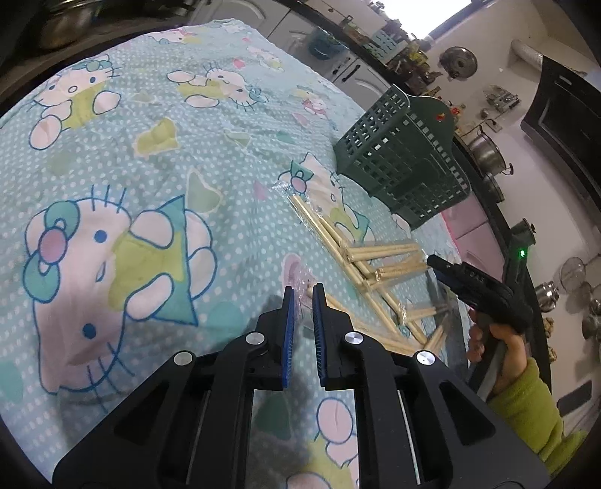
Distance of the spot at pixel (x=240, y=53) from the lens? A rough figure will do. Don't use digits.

twenty-eight centimetres

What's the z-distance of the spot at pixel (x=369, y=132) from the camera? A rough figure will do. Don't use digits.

twenty-three centimetres

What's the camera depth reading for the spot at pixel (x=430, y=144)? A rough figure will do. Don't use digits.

twenty-one centimetres

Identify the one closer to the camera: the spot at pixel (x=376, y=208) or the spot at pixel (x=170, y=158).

the spot at pixel (x=170, y=158)

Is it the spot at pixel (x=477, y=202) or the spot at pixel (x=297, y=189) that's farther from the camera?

the spot at pixel (x=477, y=202)

